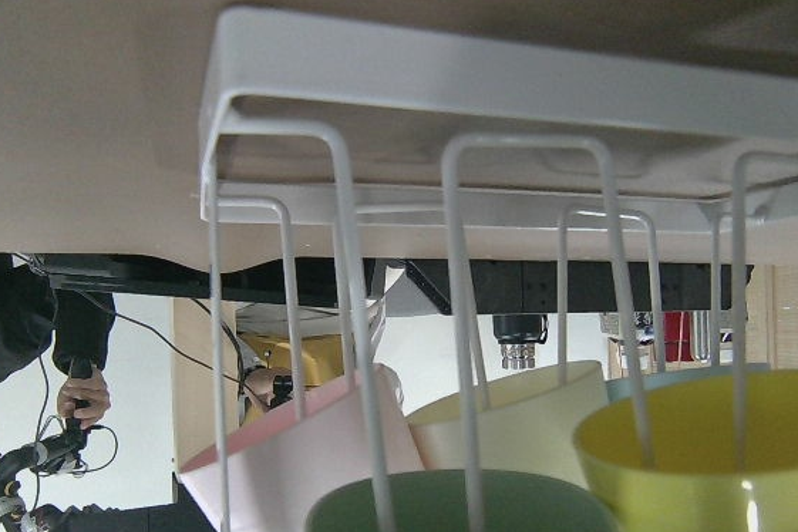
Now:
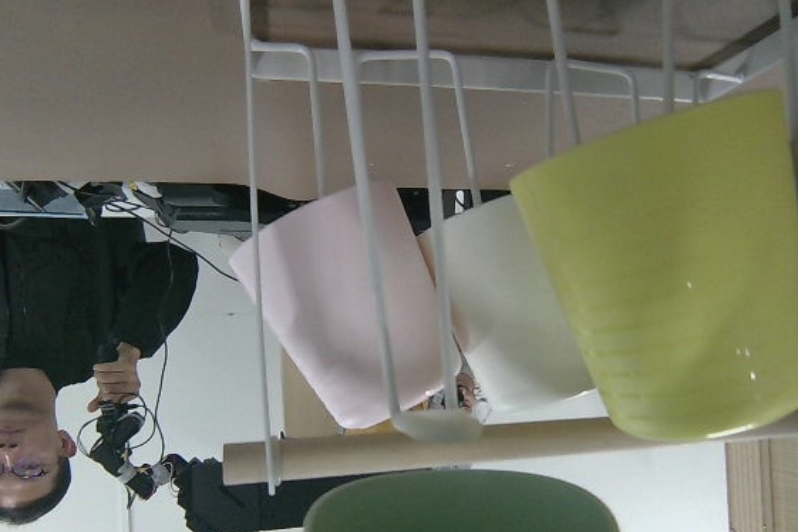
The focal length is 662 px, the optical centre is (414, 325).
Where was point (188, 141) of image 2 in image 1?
[87, 232]
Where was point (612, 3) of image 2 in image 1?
[656, 160]
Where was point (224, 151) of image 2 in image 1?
[132, 238]
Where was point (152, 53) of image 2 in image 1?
[56, 179]
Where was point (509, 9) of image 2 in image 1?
[538, 160]
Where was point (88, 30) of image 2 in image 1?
out of view
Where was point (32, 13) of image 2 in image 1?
out of view
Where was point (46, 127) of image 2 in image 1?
out of view
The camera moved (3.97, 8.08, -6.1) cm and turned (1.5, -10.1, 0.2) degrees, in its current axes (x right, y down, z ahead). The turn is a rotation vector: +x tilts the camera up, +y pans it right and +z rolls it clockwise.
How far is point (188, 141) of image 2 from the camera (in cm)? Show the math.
Match in image 1: (87, 232)
Lens distortion: small
Corrected for the turn = (87, 232) rotated by (-1.5, 10.1, -0.2) degrees = (222, 256)
Shift in y = 256 - 141 = 115 px
Pixels from centre = 256 - 325 = -69 px
Depth = (focal length * move down - pixels from centre * move ahead) / shift = (662 * 8.08 - (-69) * (-6.1)) / 115 = (5348.96 - 420.9) / 115 = 4928.06 / 115 = 42.9 cm
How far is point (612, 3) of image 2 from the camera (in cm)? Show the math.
Match in image 1: (656, 160)
Lens distortion: small
Corrected for the turn = (656, 160) rotated by (-1.5, 10.1, -0.2) degrees = (796, 164)
Shift in x = 796 - 612 = 184 px
Pixels from centre = 796 - 414 = 382 px
Depth = (focal length * move right - pixels from centre * move ahead) / shift = (662 * 3.97 - 382 * (-6.1)) / 184 = (2628.14 - (-2330.2)) / 184 = 4958.34 / 184 = 26.9 cm
